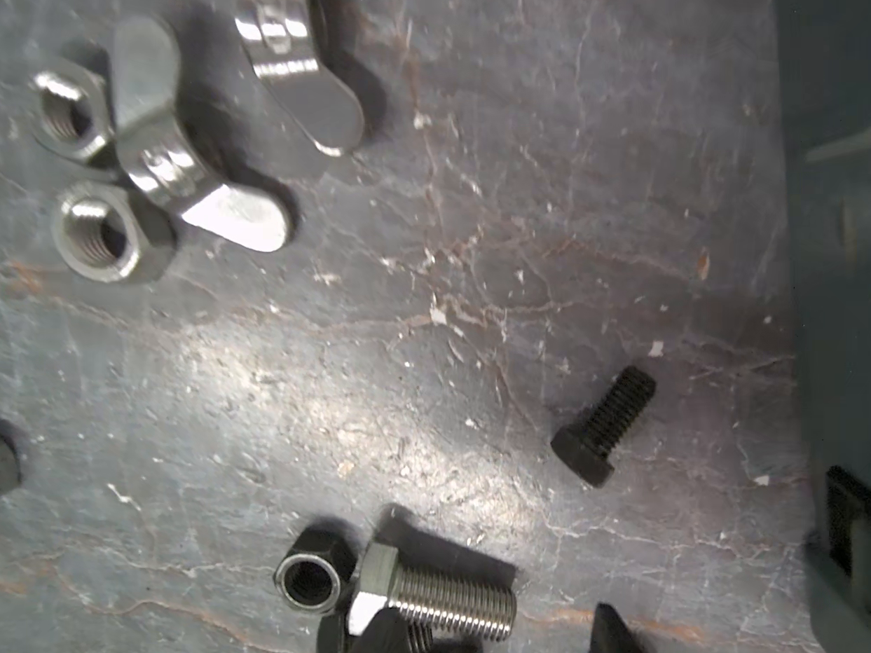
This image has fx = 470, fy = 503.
Which way should a wrist camera swing, right or left, to re-center its view from the black screw located at (x=605, y=429) to the short silver screw located at (x=449, y=595)?
Answer: Left.
If the robot pushed the black screw located at (x=605, y=429) sideways toward the short silver screw located at (x=449, y=595), would it push to the right or left, as seen by the camera?
Answer: Left.
If the photo were read like a map with north at the top, which of the black screw located at (x=605, y=429) or the short silver screw located at (x=449, y=595) would be further south?
Answer: The short silver screw.
If y counts upward from the bottom of the image, does min(y of the short silver screw located at (x=449, y=595), y of the black screw located at (x=605, y=429)) equal the y of the short silver screw located at (x=449, y=595)?
Answer: Yes.
